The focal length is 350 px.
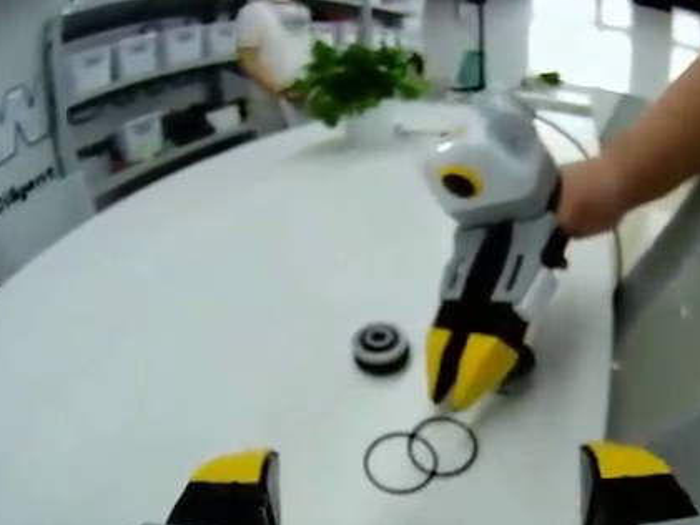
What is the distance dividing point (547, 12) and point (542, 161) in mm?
5345

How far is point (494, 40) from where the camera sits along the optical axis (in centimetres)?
400.8

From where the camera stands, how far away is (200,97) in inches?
97.53

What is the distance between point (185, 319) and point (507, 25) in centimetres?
540.6

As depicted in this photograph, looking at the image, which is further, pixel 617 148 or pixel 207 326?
pixel 207 326

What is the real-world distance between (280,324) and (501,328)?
203mm

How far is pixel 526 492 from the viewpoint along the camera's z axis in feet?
0.494

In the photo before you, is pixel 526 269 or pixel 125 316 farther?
pixel 125 316

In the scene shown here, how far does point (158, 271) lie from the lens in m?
0.457

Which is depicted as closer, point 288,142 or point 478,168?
point 478,168

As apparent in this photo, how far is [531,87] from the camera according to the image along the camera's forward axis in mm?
3504

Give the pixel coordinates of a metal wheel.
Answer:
(378, 348)

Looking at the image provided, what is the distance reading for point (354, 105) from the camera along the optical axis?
84.0cm

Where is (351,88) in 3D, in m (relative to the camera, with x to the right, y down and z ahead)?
(-0.013, -0.437, 0.817)

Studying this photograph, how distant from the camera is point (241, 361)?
0.285 m

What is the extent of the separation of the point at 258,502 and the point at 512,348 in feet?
0.544

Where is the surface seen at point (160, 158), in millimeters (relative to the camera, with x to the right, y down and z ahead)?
(-1231, -660, 1952)

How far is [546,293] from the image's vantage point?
0.592 ft
